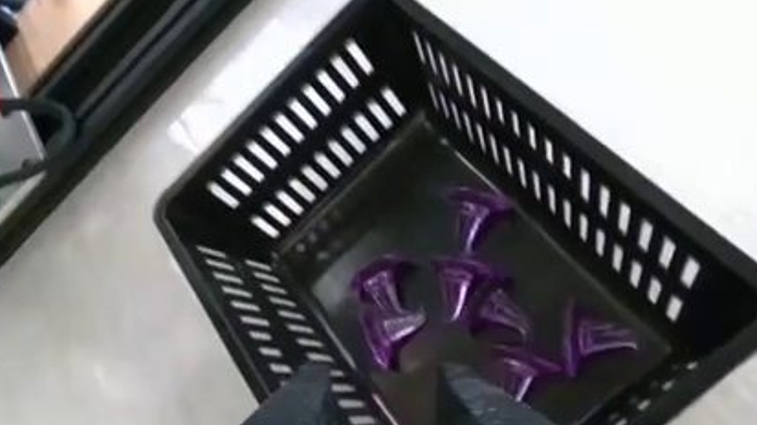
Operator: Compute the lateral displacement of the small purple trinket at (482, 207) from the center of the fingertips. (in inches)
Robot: 1.6 right
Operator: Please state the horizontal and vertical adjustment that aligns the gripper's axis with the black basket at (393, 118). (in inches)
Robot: 0.4 right; 1.6 up
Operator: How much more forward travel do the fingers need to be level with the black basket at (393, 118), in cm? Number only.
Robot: 14.2
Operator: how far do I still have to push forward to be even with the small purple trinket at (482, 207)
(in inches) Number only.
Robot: 4.3
